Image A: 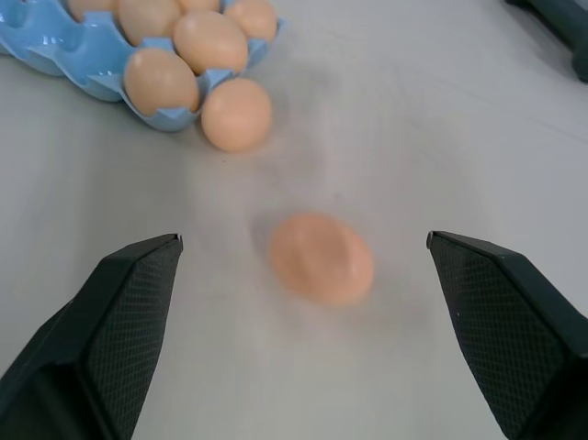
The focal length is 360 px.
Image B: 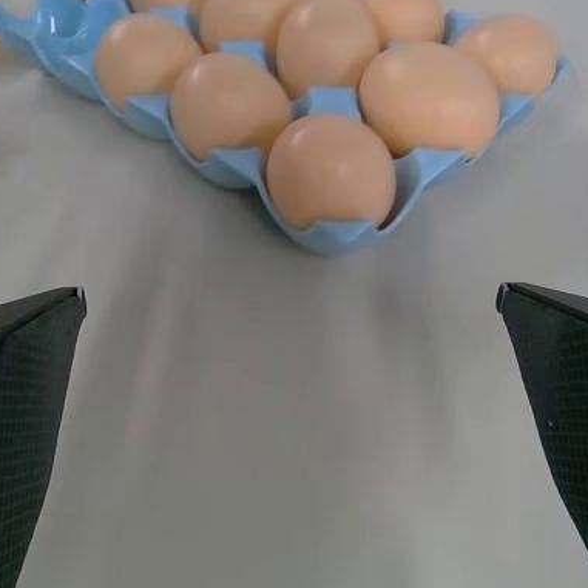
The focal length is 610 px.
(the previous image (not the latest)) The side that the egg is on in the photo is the left.
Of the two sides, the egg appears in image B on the right.
